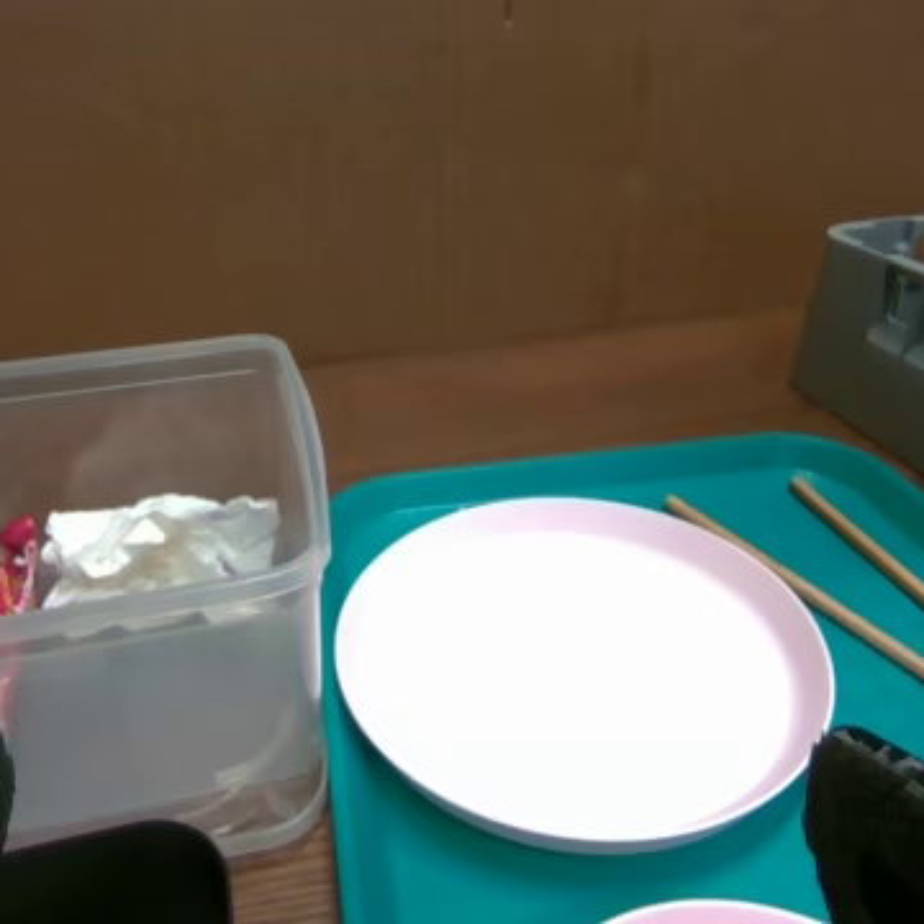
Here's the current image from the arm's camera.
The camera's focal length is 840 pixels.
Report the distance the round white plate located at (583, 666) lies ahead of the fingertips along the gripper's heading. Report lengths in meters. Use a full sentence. In the pointing direction, the distance still to close between the jaws and the round white plate located at (583, 666) is 0.19 meters.
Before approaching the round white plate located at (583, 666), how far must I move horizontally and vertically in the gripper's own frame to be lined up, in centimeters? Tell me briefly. You'd move 7 centimeters right and 15 centimeters down.
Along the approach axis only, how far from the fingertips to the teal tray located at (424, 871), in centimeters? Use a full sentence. Projected onto the approach axis, the distance from the fingertips to the teal tray located at (424, 871) comes to 11 centimeters.
